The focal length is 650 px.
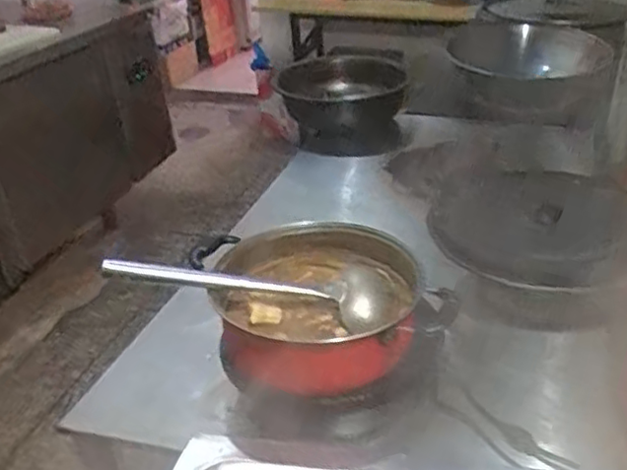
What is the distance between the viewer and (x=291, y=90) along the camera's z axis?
1483 millimetres

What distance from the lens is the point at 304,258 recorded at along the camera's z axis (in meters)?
0.91

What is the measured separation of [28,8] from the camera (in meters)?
2.58

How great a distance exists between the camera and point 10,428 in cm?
193.1

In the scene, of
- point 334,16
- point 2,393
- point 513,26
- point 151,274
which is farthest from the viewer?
point 334,16

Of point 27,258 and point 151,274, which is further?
point 27,258

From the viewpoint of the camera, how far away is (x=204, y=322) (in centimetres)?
88.5

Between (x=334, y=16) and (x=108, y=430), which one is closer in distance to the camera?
(x=108, y=430)

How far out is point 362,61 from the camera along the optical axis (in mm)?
1701

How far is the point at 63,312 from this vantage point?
7.385 ft

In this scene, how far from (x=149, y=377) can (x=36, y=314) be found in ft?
5.02

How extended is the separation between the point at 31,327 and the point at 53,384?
0.27 m

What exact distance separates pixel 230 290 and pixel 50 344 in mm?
1577

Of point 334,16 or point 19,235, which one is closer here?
point 19,235

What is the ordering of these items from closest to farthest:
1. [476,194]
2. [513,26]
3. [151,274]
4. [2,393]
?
[151,274] → [476,194] → [513,26] → [2,393]

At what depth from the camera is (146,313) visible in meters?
2.22

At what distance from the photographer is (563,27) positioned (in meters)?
1.76

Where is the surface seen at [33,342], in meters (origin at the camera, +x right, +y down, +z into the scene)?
(-0.866, 0.336, 2.161)

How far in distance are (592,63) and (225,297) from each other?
1.21 metres

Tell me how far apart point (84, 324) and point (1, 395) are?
307mm

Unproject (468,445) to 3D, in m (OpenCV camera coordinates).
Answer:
(0.181, 0.246, 0.737)

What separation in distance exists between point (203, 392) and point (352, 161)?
72.1 centimetres

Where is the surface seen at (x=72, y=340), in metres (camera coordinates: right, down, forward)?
(-0.747, 0.331, 2.155)
